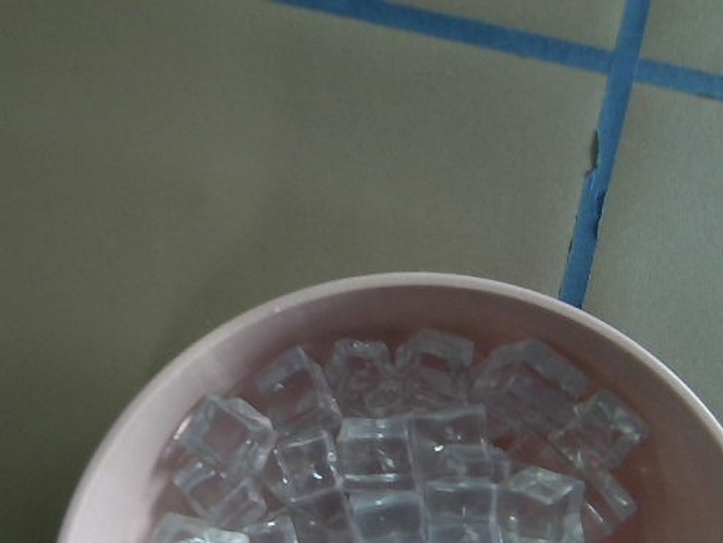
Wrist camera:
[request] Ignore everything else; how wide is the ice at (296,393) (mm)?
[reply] 23 millimetres
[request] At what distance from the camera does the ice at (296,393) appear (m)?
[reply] 0.231 metres
